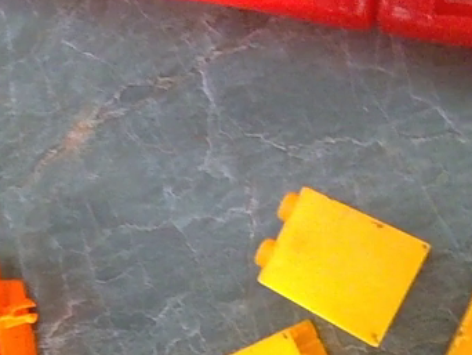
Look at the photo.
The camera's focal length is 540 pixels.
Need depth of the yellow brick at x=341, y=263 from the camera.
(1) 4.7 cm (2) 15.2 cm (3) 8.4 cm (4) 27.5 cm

2

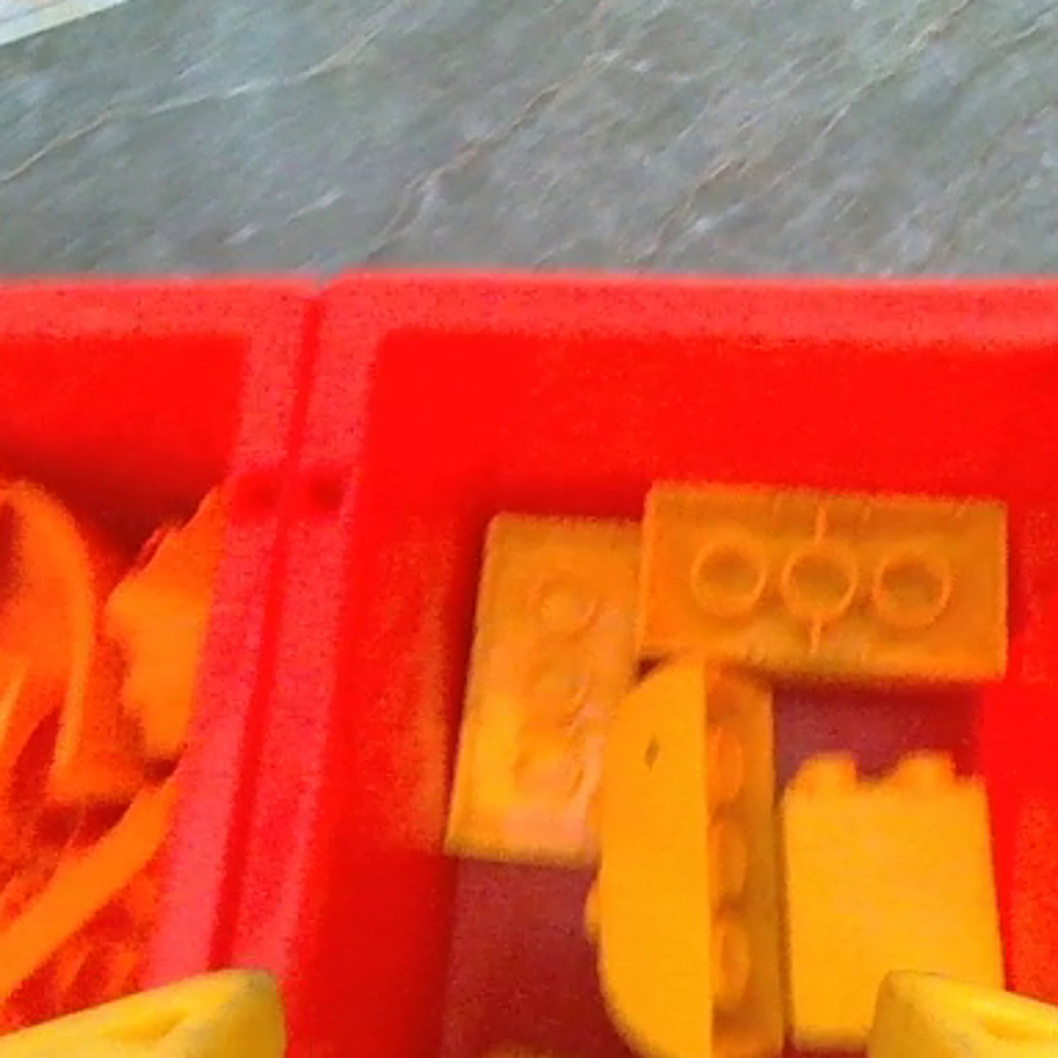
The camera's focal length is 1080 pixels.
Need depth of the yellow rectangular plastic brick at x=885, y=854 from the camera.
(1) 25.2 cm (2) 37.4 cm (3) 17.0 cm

3

